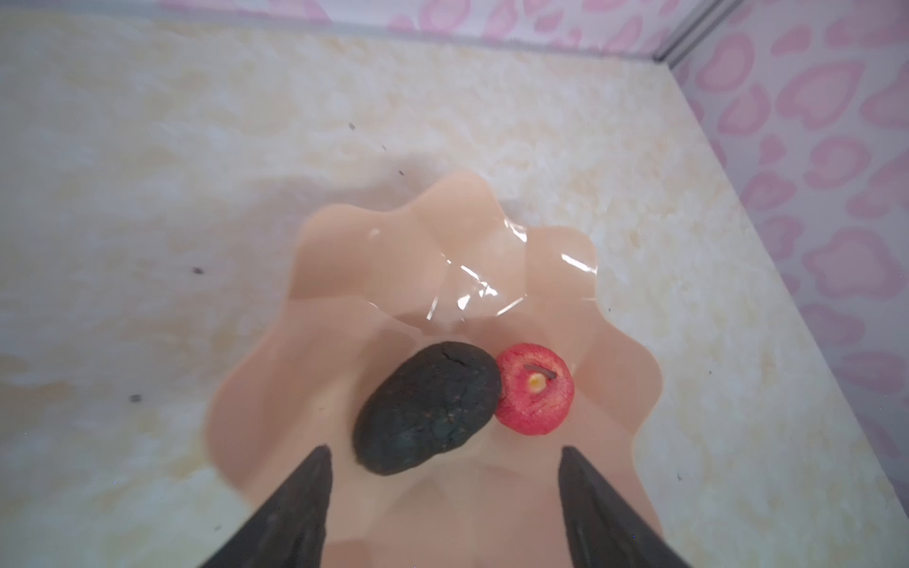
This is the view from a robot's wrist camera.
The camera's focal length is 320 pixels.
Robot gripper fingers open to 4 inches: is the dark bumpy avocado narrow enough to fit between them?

yes

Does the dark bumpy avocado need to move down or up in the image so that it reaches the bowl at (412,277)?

up

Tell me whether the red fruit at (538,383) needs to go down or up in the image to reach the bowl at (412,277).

up

